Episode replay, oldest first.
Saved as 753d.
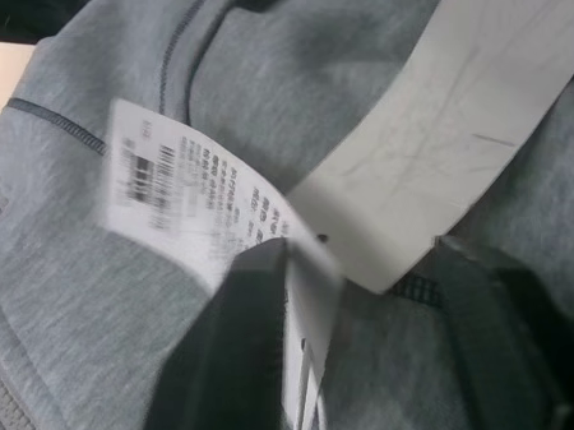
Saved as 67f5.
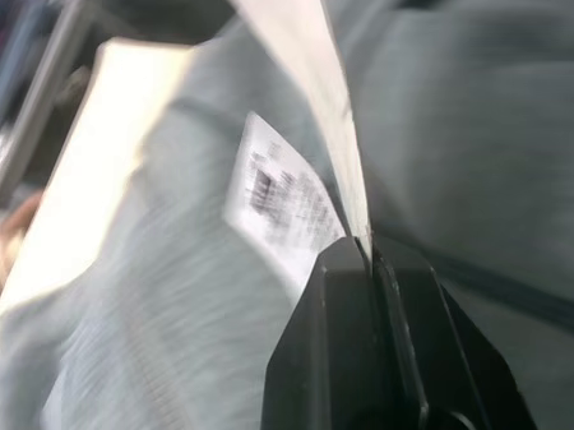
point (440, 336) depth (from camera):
6.5 centimetres
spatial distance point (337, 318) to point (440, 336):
1.4 centimetres
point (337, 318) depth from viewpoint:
6.8 centimetres
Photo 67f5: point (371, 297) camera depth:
7.4 centimetres
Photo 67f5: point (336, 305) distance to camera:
7.0 centimetres
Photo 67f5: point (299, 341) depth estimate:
6.7 centimetres
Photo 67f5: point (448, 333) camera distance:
6.5 centimetres
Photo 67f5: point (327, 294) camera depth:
7.2 centimetres
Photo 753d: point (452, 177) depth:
12.4 centimetres
